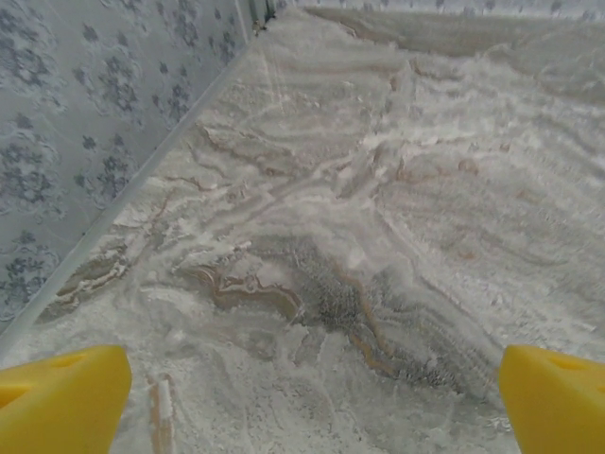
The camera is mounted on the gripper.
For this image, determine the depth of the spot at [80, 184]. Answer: about 316 mm
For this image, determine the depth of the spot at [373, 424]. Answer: about 172 mm
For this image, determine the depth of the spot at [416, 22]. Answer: about 381 mm
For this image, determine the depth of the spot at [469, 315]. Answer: about 197 mm
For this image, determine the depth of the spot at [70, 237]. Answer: about 312 mm
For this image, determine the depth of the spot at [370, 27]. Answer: about 384 mm
